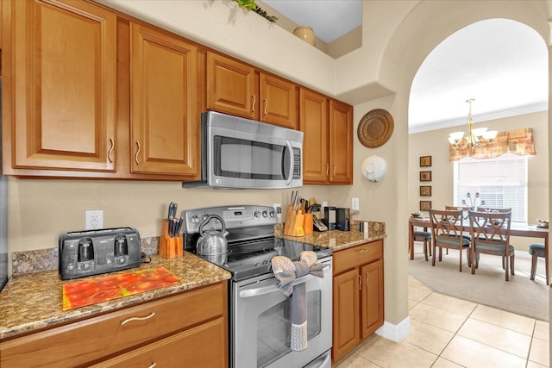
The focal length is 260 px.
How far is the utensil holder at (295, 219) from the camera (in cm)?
222.3
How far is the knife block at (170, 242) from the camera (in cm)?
156.9
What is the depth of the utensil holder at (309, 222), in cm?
230.3
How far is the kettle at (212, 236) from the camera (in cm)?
160.3
